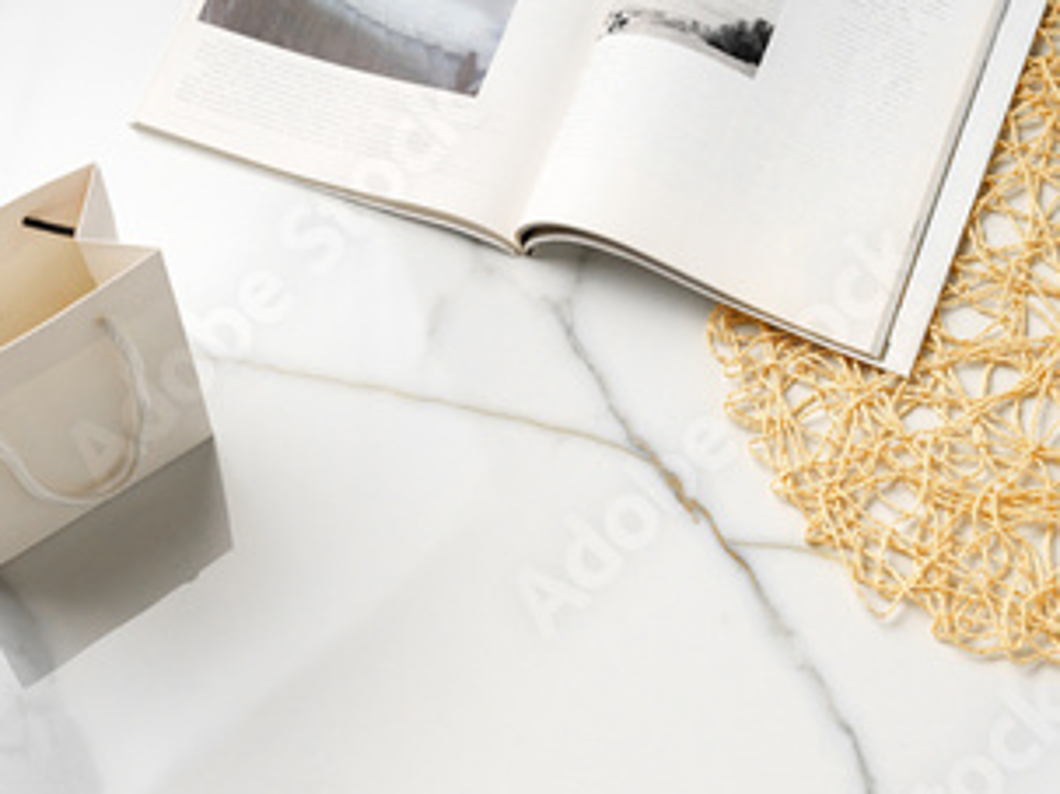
[INFO] the paper bag handle at (131, 438) distance to camera: 4 feet
[INFO] range to the spot at pixel (837, 589): 4 feet
[INFO] distance from camera to the spot at pixel (673, 610): 4 feet
[INFO] depth of the spot at pixel (575, 599): 4 feet
